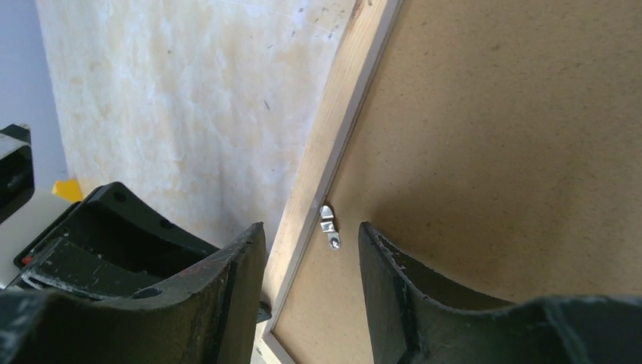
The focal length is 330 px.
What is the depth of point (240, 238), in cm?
12.2
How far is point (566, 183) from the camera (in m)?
0.10
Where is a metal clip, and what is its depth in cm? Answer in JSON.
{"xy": [328, 229], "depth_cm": 16.7}
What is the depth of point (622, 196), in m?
0.09
